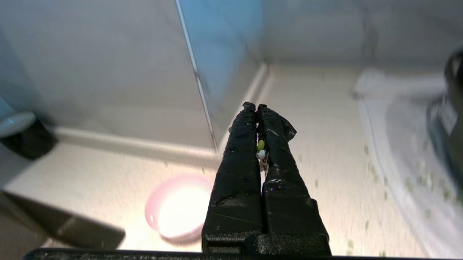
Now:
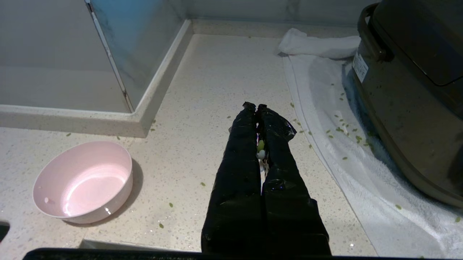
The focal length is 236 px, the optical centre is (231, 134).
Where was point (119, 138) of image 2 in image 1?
[204, 171]
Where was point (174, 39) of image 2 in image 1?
[252, 83]
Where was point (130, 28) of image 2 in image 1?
[221, 83]
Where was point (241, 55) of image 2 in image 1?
[313, 96]
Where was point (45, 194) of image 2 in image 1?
[151, 212]
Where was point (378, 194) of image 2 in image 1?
out of view
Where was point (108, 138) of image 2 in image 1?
[196, 170]
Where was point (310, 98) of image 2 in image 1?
[387, 143]
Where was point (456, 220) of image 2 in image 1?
out of view
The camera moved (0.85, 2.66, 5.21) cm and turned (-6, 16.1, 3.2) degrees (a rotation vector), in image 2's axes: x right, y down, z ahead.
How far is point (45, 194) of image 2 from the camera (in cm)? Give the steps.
In image 1: (151, 212)
Lens distortion: small
Corrected for the turn = (151, 212) rotated by (6, -16.1, -3.2) degrees = (76, 201)
Shift in x = 76 - 45 = 31 px
Pixels from centre = 76 - 231 = -155 px
Depth = (focal length * move right - pixels from centre * move ahead) / shift = (236 * 0.85 - (-155) * 5.21) / 31 = (200.6 - (-807.55)) / 31 = 1008.15 / 31 = 32.5 cm
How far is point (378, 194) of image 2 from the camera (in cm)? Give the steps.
In image 1: out of view, so can't triangulate
Estimated depth: about 33.9 cm
